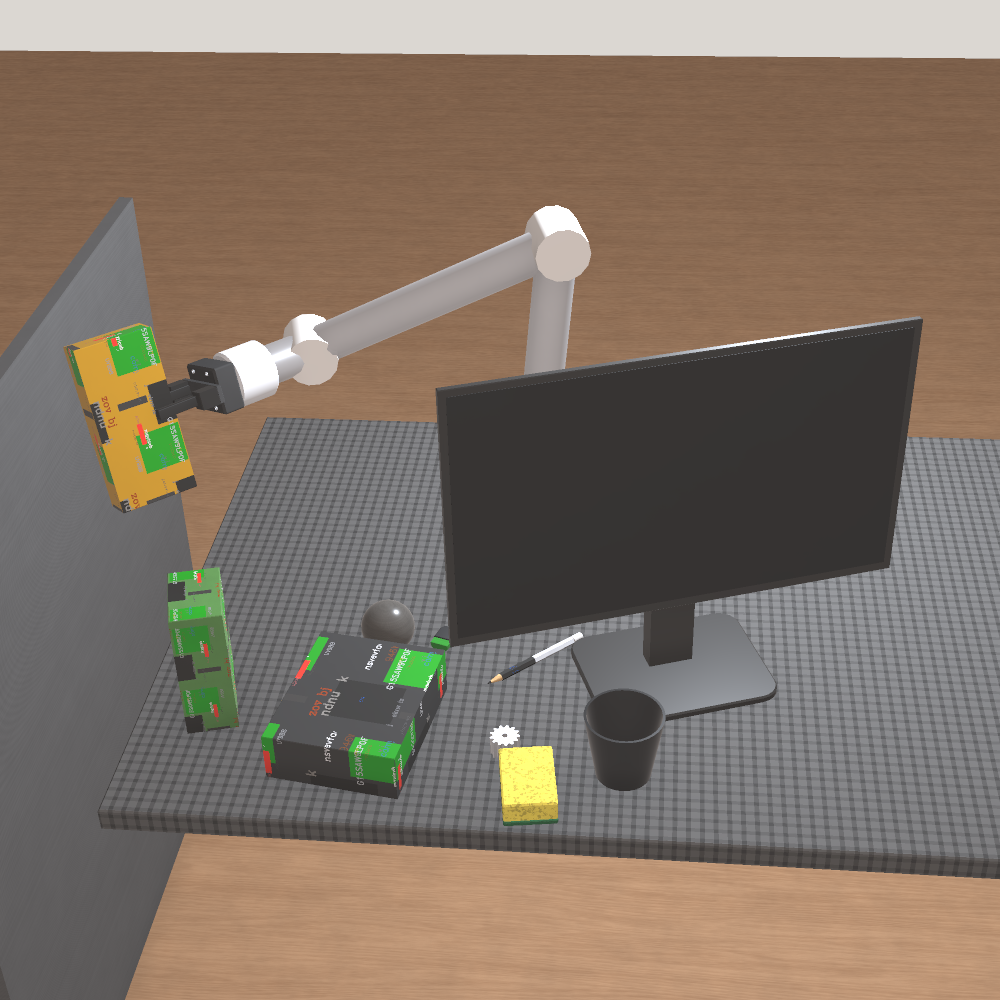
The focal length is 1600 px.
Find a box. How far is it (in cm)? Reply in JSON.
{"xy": [129, 416], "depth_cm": 185.0}
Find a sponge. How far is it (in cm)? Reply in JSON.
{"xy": [528, 786], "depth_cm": 175.3}
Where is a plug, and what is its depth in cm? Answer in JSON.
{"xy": [441, 639], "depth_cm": 200.3}
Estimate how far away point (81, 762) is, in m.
2.190
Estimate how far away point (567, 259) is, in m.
1.827
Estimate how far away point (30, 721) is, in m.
2.004
